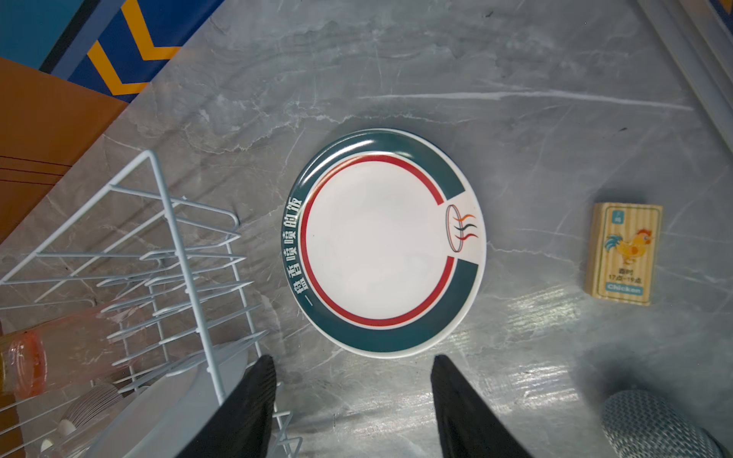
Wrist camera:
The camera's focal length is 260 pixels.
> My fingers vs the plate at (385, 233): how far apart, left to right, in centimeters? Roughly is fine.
Right: 3 cm.
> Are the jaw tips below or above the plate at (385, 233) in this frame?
Below.
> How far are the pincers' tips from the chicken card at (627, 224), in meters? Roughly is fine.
0.19 m.
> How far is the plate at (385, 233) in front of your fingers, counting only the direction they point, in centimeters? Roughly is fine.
14 cm.
